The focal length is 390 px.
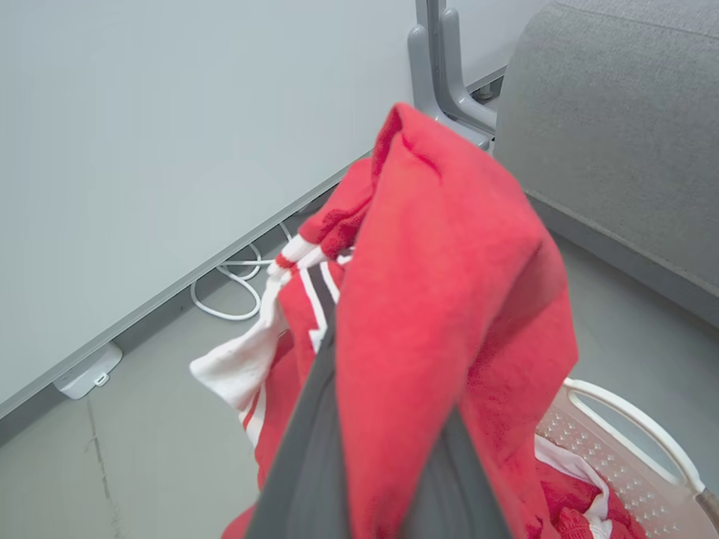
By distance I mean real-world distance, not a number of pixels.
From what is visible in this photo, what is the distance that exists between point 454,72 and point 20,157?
0.675 meters

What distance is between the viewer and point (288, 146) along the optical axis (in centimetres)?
59.9

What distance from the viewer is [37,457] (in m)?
0.565

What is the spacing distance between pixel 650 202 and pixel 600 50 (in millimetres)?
158

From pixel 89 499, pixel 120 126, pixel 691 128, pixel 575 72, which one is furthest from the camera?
pixel 89 499

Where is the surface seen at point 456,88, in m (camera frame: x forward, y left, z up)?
(0.743, -0.192, 0.359)

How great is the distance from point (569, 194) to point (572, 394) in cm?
24.9

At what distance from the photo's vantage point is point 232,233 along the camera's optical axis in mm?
621

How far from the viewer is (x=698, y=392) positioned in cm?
41.7

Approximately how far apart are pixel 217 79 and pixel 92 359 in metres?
0.454

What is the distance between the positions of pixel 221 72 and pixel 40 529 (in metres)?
0.626

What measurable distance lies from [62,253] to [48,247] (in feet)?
0.055

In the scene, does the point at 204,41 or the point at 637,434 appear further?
the point at 204,41

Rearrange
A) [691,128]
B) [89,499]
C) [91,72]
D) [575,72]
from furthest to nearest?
[89,499], [91,72], [575,72], [691,128]

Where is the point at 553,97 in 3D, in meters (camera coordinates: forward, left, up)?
(0.400, -0.211, 0.188)

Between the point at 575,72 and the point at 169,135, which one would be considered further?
the point at 169,135

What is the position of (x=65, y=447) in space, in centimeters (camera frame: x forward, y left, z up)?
(56.6, 41.9, -25.4)

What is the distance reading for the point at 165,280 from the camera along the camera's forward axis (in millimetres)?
595

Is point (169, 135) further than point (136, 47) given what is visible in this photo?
Yes

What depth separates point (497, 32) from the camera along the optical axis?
744mm

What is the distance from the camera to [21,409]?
623mm

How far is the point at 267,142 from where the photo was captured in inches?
22.54

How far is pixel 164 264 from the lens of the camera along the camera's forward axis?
57.9cm
